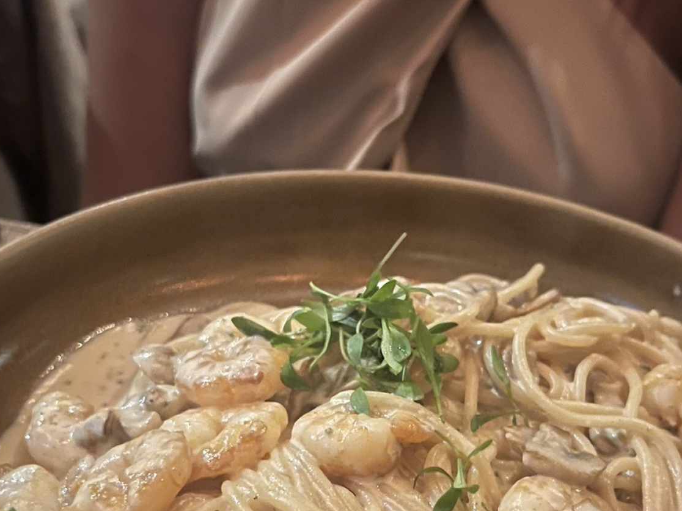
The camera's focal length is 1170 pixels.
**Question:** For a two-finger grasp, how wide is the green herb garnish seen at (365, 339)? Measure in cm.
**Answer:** roughly 6.5 cm

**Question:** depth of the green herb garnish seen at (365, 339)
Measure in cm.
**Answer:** I'd estimate 33.5 cm.

